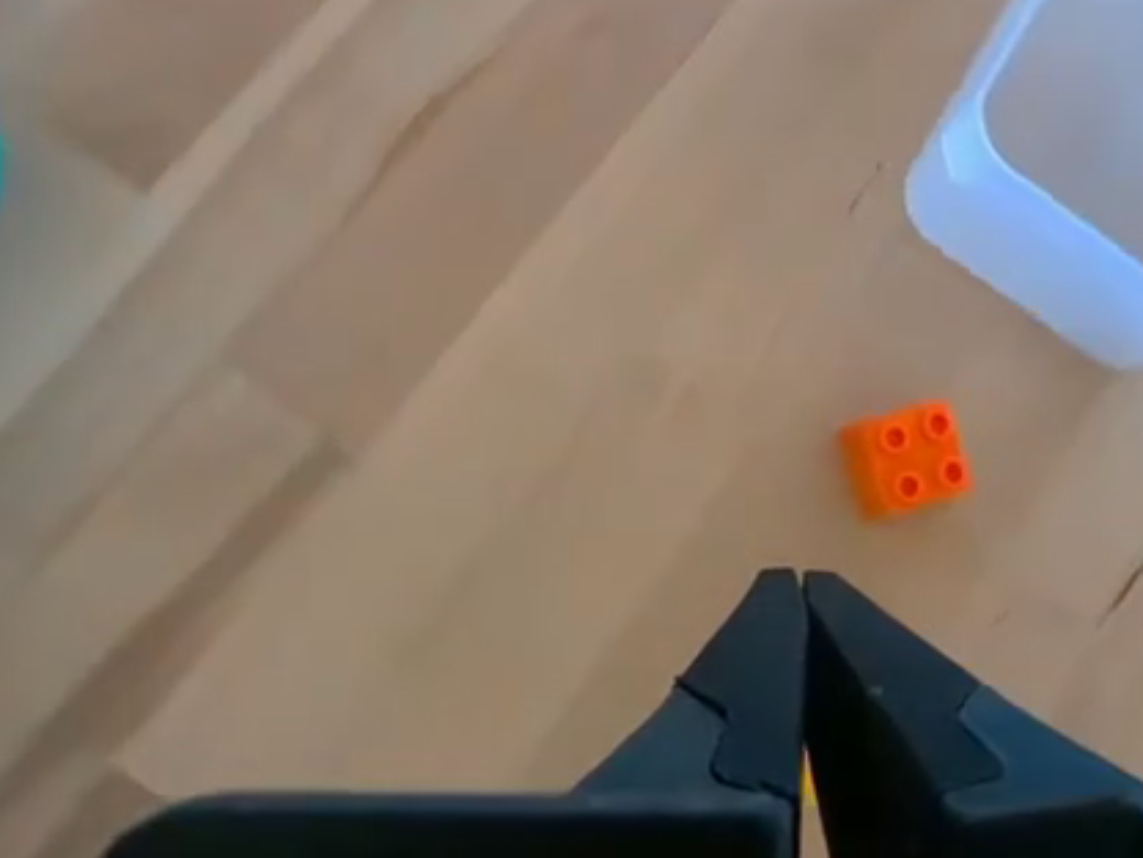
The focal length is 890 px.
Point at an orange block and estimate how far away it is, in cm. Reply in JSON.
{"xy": [905, 444], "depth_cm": 28.5}
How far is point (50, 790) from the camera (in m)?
0.235
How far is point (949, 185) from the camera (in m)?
0.280
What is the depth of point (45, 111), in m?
0.248
